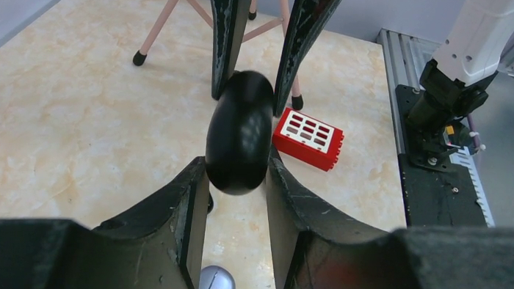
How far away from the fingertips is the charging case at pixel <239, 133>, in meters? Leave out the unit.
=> 0.031
